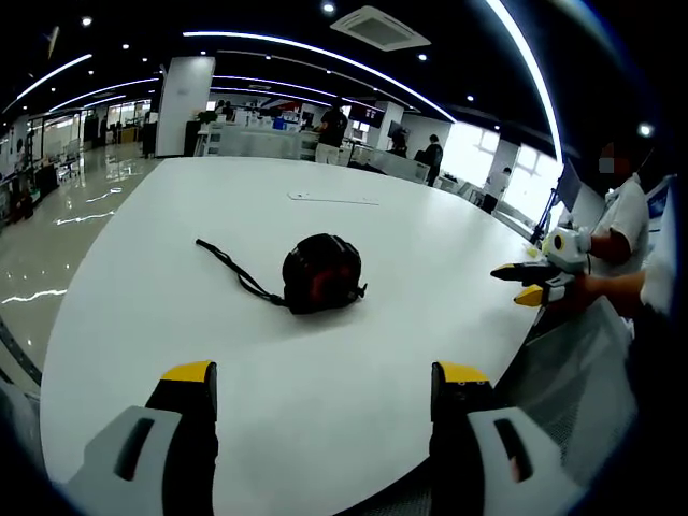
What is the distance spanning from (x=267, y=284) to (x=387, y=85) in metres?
6.594

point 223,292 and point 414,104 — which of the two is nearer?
point 223,292

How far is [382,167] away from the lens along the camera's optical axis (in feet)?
6.579

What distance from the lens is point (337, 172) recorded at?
3.373 feet

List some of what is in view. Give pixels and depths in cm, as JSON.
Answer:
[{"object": "tape measure", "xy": [320, 272], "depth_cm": 22.2}]

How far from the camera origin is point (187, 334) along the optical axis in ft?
0.601

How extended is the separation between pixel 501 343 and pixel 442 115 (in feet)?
24.453

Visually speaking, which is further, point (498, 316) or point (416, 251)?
point (416, 251)

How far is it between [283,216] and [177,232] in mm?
218

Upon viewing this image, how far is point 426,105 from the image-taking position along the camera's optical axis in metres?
5.155

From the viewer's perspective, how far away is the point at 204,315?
210 millimetres

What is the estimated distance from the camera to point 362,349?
0.229 meters

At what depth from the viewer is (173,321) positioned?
0.618ft

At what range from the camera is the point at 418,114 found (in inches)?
240.10

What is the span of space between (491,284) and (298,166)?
898 mm

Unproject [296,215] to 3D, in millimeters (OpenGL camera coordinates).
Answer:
(-84, 100, -480)

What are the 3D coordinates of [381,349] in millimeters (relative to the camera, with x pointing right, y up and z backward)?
(51, -97, -234)
